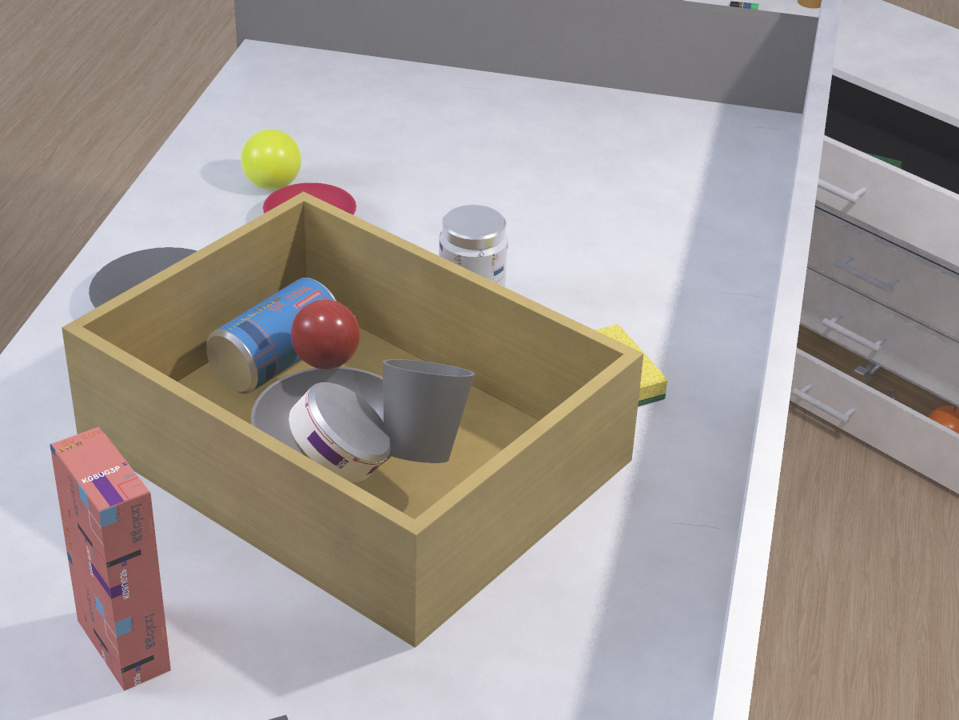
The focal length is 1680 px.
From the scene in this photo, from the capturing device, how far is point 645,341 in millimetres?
1654

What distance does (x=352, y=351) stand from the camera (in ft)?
4.936

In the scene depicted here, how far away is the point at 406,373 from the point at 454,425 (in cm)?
6.3

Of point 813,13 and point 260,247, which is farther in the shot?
point 813,13

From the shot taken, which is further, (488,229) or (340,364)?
(488,229)

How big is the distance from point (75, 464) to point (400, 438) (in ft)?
0.969

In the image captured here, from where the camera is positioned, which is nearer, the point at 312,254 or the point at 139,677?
the point at 139,677

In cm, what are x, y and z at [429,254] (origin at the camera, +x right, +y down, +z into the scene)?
(-4.6, -9.8, 154.8)

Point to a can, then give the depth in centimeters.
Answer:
(340, 431), 134.5 centimeters

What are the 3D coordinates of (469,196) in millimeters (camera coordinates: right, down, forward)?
(-11, -182, 1862)

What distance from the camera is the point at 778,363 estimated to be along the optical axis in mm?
1264

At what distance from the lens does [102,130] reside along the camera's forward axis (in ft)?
11.105

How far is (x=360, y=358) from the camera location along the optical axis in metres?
1.612

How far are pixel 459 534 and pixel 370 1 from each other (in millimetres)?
983

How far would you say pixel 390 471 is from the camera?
4.855ft

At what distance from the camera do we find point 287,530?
1.357m

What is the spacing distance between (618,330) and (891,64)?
106.2cm

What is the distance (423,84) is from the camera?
2.070 m
